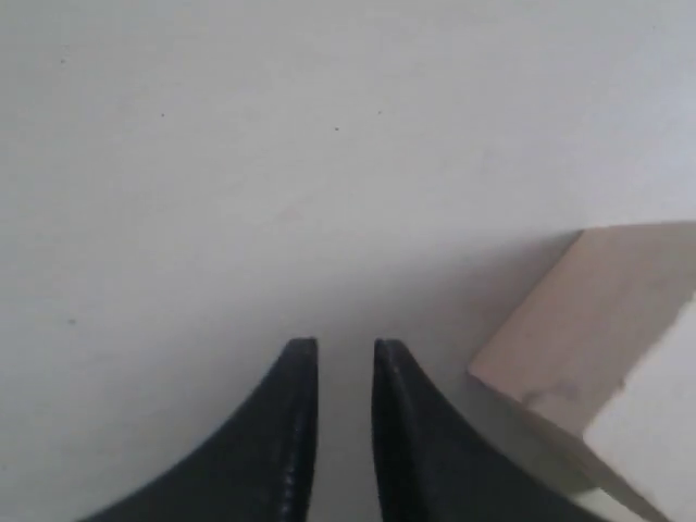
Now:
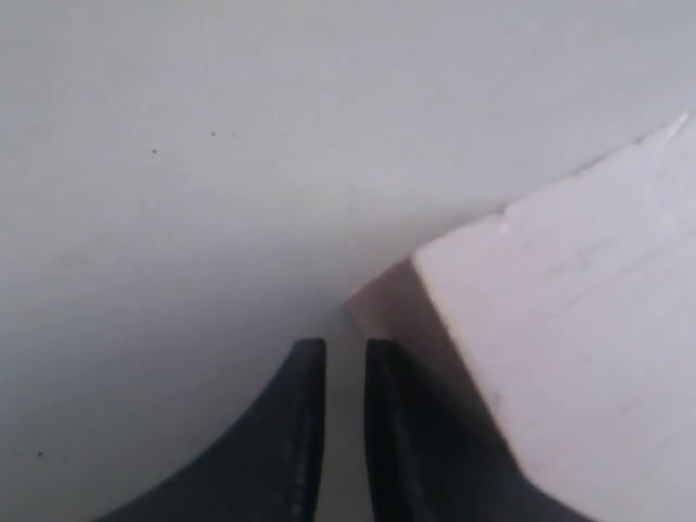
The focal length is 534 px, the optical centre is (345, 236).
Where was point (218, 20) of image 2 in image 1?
[367, 16]
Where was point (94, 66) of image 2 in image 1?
[274, 64]
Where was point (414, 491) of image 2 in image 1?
on the gripper
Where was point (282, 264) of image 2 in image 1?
[428, 221]
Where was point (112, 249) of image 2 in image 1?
[306, 214]
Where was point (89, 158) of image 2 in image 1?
[280, 142]
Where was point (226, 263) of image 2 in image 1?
[388, 222]
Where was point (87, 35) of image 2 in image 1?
[266, 36]
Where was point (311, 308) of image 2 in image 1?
[451, 253]
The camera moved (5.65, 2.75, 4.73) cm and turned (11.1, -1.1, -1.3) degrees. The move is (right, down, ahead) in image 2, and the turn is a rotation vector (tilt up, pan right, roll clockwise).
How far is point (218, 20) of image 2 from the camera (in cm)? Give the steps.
In image 1: (367, 16)
Lens distortion: small
Without the rotation = (367, 16) rotated by (-11.1, 1.1, 1.3) degrees = (379, 130)
Shift in x = 379 − 218 = 161 px
Pixels from centre = 379 − 345 = 34 px
Depth = (focal length × move right − pixels from centre × move ahead) / shift = (534 × 5.65 − 34 × 4.73) / 161 = (3017.1 − 160.82) / 161 = 2856.28 / 161 = 17.7 cm
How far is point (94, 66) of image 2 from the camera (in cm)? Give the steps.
In image 1: (274, 64)
Lens distortion: small
Without the rotation = (274, 64) rotated by (-11.1, 1.1, 1.3) degrees = (290, 172)
Shift in x = 290 − 94 = 196 px
Pixels from centre = 290 − 345 = -55 px
Depth = (focal length × move right − pixels from centre × move ahead) / shift = (534 × 5.65 − (-55) × 4.73) / 196 = (3017.1 − (-260.15)) / 196 = 3277.25 / 196 = 16.7 cm
